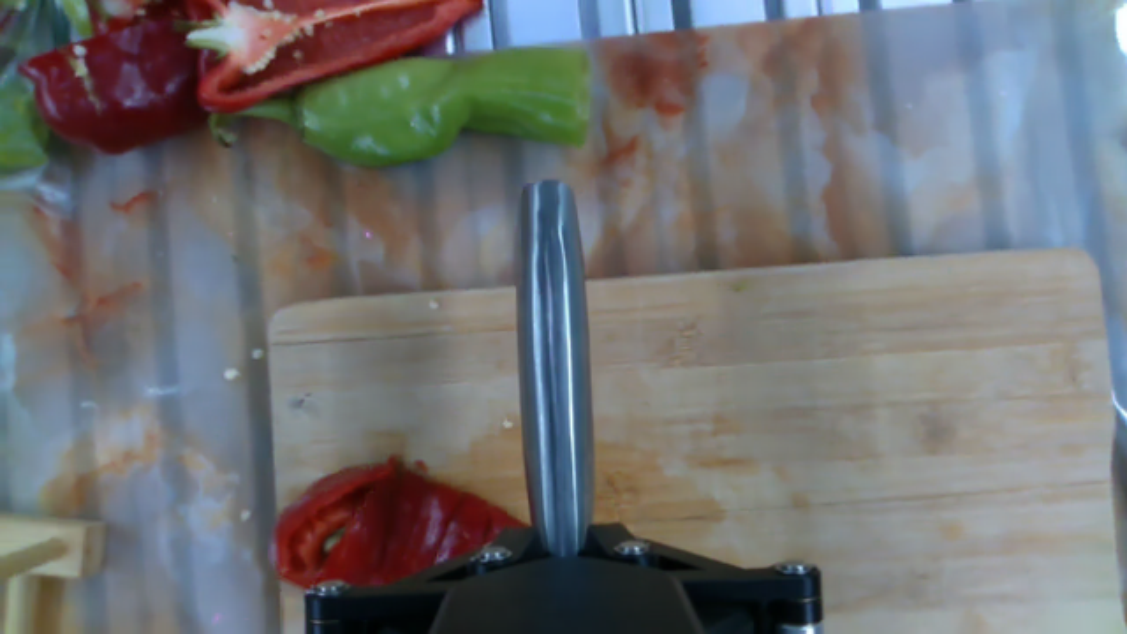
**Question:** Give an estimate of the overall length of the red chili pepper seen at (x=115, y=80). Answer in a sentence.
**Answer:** It's about 6.2 centimetres long.

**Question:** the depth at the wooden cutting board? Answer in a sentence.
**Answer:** It's about 31.9 centimetres away.

